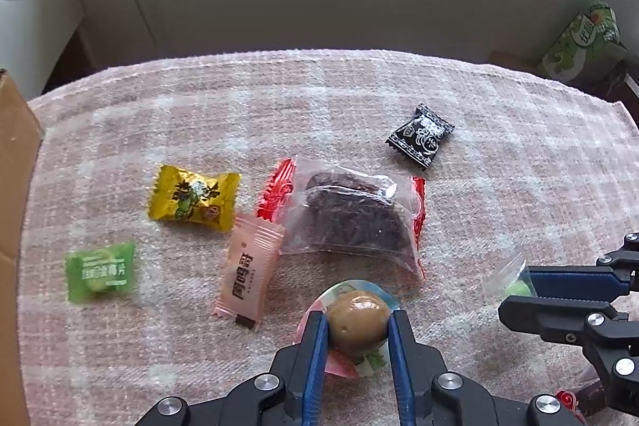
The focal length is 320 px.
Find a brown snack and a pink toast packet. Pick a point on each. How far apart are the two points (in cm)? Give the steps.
Brown snack: pixel (359, 315), depth ≈ 12.0 cm
Pink toast packet: pixel (257, 240), depth ≈ 12.7 cm
Difference across the image ≈ 5.0 cm
Depth difference = 12.7 − 12.0 = 0.7 cm
Straight-line distance = √(difference across the image² + depth difference²) = √(5.0² + 0.7²) = 5.0 cm
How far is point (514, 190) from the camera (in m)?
0.202
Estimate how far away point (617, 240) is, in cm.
21.6
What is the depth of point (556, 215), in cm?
20.6
